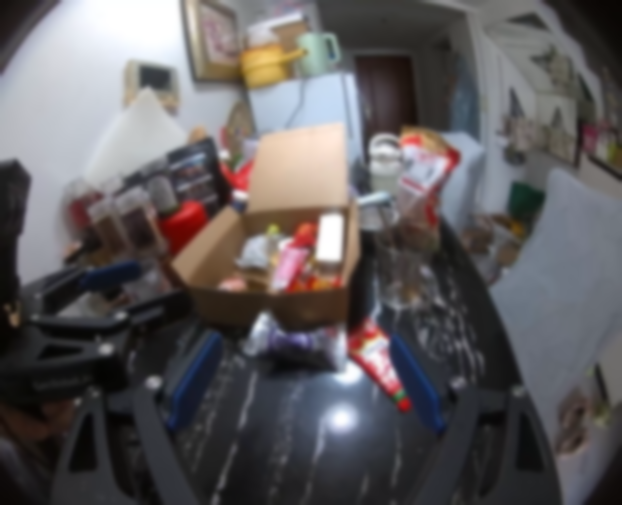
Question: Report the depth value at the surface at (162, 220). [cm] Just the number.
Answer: 39

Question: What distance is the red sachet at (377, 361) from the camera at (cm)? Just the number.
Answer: 27

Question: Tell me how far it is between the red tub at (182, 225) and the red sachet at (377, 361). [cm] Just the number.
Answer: 40

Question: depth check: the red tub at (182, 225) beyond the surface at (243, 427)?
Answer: yes

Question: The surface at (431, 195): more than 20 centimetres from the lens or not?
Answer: yes

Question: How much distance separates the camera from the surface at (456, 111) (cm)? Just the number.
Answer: 144

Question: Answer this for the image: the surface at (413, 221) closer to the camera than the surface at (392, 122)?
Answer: yes

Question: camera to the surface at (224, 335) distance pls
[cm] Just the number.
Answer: 35

